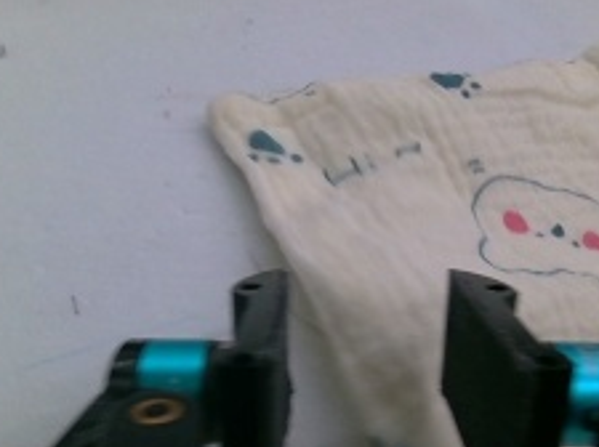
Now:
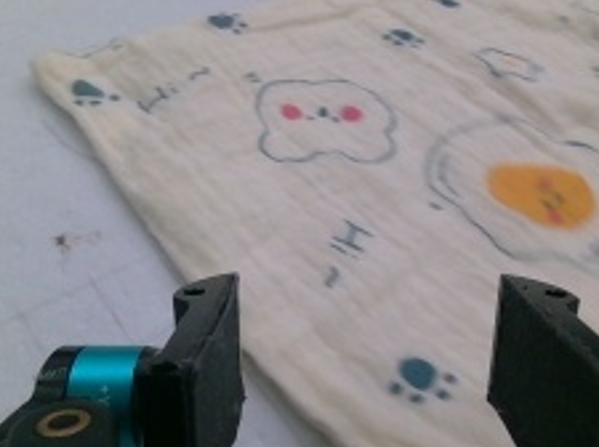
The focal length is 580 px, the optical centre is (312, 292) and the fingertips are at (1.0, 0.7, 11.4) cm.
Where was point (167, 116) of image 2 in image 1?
[360, 193]
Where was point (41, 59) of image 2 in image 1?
[221, 102]
